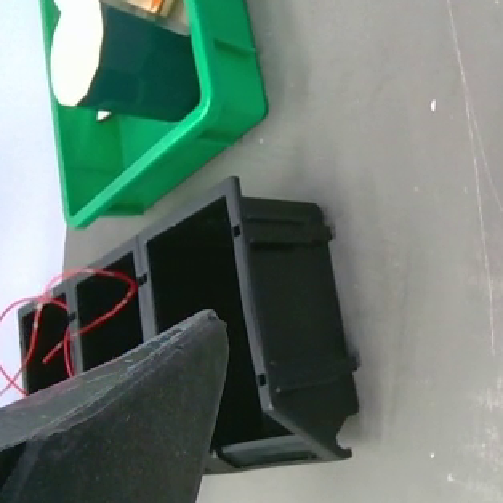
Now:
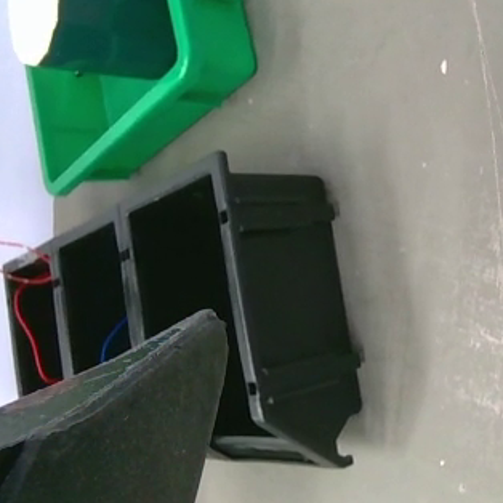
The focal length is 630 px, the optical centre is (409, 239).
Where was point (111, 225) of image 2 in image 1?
[129, 254]
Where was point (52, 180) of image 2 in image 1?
[72, 214]
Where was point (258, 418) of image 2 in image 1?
[267, 407]
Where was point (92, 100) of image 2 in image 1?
[111, 144]
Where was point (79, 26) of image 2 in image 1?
[115, 71]
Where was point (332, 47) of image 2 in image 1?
[335, 91]
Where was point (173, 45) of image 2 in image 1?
[197, 89]
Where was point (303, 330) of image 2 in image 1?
[307, 336]
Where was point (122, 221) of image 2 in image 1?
[140, 249]
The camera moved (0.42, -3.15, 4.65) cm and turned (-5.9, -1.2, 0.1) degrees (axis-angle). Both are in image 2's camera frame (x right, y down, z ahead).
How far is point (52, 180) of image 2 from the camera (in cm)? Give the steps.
Same point in image 1: (72, 214)
Lens distortion: too large to triangulate
Depth by eye: about 52.5 cm
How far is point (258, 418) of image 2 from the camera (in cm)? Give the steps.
Same point in image 1: (267, 407)
Lens distortion: small
With the camera's turn undone = (267, 407) rotated by (5.9, 1.2, -0.1) degrees = (284, 339)
Parallax in y = 339 - 418 = -79 px
Pixels from centre = 339 - 239 = 100 px
Depth = (focal length * move down - pixels from centre * move ahead) / parallax = (630 * (-3.15) - 100 * 4.65) / (-79) = (-1984.5 - 465) / (-79) = -2449.5 / (-79) = 31.0 cm
